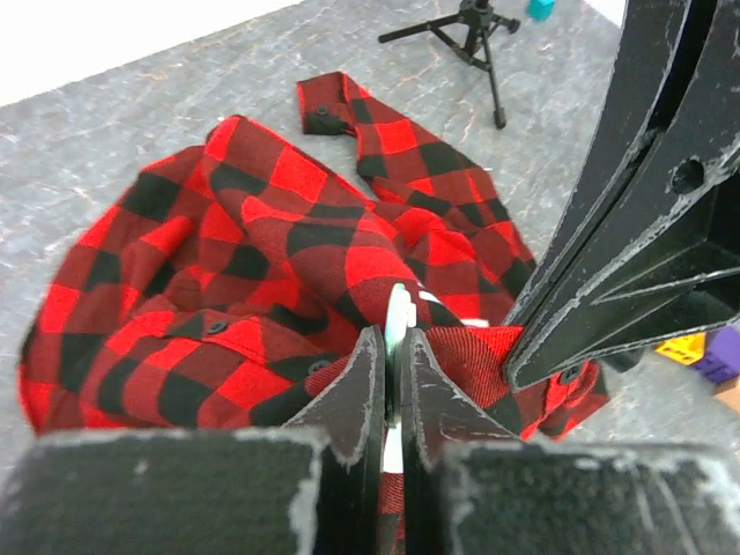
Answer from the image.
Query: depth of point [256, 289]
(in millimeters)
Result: approximately 392 mm
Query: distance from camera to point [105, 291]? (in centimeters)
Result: approximately 40.9 cm
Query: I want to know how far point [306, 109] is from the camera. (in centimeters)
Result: approximately 52.2 cm
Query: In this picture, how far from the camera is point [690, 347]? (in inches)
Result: approximately 16.4 in
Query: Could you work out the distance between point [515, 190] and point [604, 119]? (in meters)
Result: approximately 0.383 m
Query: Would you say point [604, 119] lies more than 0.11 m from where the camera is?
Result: yes
